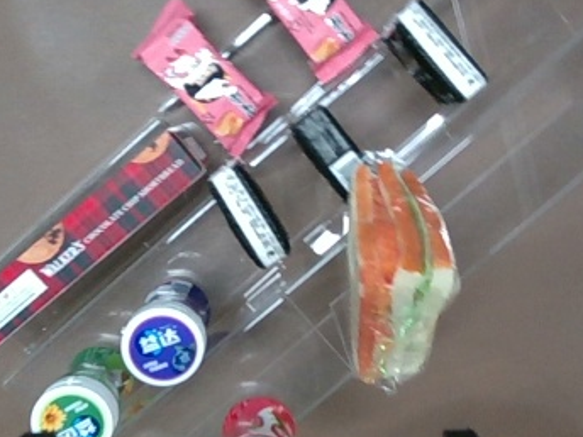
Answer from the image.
The spot at 180,11 or the spot at 212,317, farther from camera?
The spot at 212,317 is further.
What is the depth value of the spot at 322,258?
Roughly 59.0 centimeters from the viewpoint.
If I'm looking through this camera, how far away is the spot at 527,109?
Roughly 58.3 centimeters from the viewpoint.
